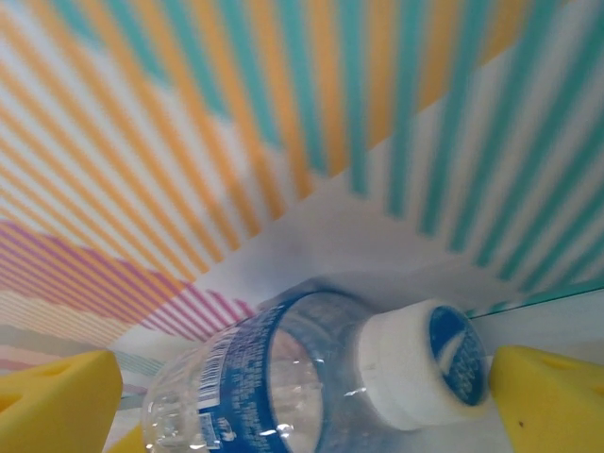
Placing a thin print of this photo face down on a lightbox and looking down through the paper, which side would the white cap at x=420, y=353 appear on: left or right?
left
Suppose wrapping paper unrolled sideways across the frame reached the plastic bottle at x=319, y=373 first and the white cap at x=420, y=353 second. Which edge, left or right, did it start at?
left
